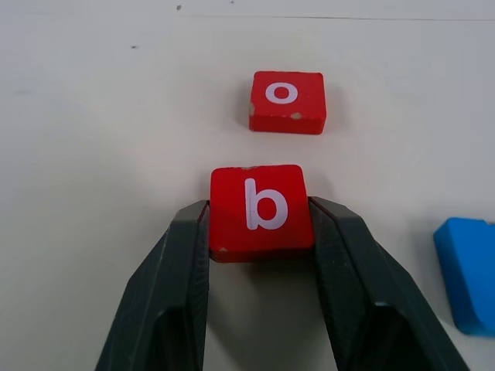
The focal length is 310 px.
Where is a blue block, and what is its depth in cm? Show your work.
Location: (468, 262)
Edge pixels: (464, 218), (464, 333)
Apparent size = 333 - 218 = 115 px
True size ≈ 3.4 cm
Distance from the camera = focal length * true size / apparent size = 310 * 3.4 / 115 = 9.2 cm
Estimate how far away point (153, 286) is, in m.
0.06
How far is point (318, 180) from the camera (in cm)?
12.3
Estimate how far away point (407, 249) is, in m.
0.10
